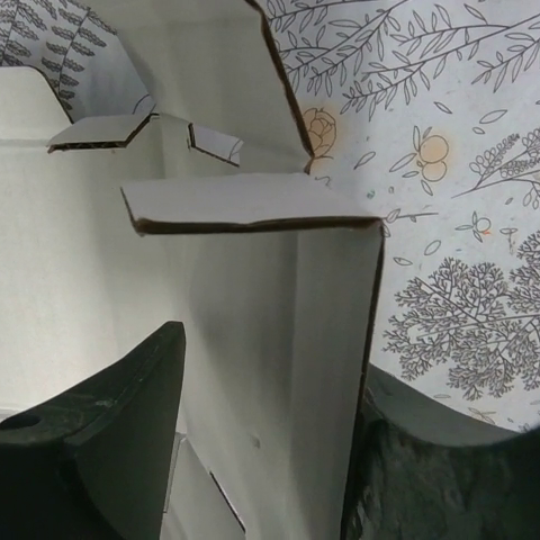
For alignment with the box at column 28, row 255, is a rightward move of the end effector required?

No.

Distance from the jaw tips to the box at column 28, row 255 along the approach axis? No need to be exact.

4 cm.

